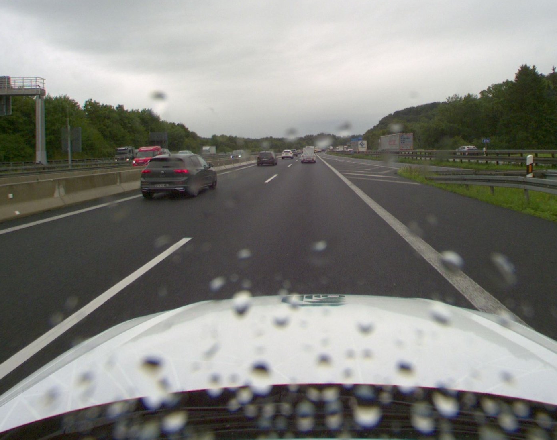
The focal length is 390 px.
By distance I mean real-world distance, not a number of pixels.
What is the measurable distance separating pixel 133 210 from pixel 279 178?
428 inches

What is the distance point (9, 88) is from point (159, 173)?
3410cm

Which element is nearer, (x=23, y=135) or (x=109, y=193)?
(x=109, y=193)

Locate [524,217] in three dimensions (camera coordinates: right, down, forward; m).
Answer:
(5.28, -0.05, 8.08)

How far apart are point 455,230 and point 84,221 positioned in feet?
25.8

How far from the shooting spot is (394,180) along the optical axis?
713 inches

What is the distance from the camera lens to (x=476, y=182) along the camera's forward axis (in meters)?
12.5

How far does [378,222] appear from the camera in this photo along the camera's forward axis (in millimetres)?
8061

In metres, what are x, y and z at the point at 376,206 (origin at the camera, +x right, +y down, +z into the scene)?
(2.62, -0.38, 10.26)

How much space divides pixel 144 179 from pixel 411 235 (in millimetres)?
8212

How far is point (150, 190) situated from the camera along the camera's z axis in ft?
38.7

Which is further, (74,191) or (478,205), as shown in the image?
(74,191)

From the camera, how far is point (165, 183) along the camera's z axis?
11778 mm

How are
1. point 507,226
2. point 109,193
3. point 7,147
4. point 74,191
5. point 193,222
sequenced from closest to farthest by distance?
point 507,226, point 193,222, point 74,191, point 109,193, point 7,147

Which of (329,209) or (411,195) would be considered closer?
(329,209)

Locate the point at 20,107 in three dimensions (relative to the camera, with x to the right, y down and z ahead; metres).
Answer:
(-41.03, -18.04, 63.37)

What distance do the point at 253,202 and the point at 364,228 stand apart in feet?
15.5

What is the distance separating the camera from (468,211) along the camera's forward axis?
9.12m

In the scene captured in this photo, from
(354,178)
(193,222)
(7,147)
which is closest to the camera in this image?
(193,222)

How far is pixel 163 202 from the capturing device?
1196 centimetres

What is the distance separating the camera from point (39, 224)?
8.97 m

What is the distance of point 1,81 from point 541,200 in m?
43.1

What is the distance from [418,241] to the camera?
633 centimetres
